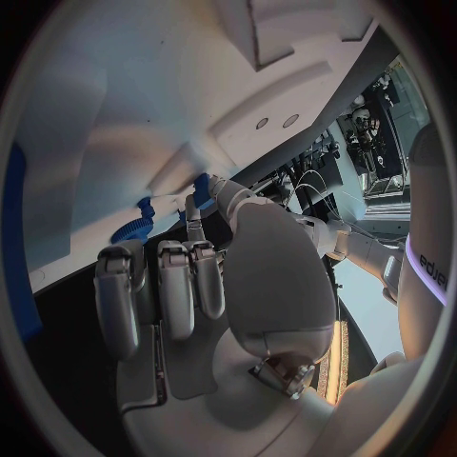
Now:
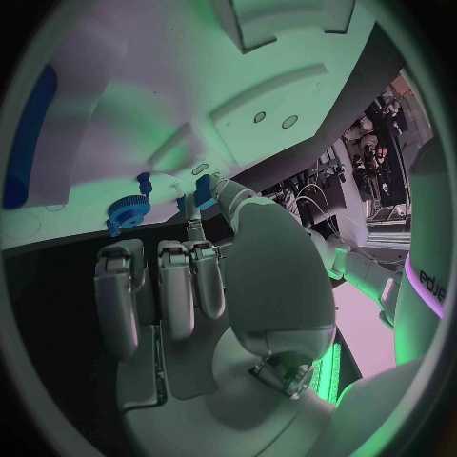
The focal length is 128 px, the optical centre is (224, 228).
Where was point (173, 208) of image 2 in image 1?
[174, 217]
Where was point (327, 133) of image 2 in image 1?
[323, 120]
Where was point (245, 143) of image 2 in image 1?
[246, 148]
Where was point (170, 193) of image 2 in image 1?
[171, 207]
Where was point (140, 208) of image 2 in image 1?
[143, 230]
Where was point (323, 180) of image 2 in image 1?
[318, 159]
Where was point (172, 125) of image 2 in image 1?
[170, 148]
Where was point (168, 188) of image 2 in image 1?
[169, 204]
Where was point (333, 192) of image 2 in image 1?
[329, 171]
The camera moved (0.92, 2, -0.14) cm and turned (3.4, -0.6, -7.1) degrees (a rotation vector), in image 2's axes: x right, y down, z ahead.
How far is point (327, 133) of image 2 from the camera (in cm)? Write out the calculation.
In image 1: (323, 120)
Lens distortion: too large to triangulate
Depth by eye ≈ 21.6 cm
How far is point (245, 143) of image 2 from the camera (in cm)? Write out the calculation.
In image 1: (246, 148)
Lens distortion: too large to triangulate
Depth by eye ≈ 13.5 cm
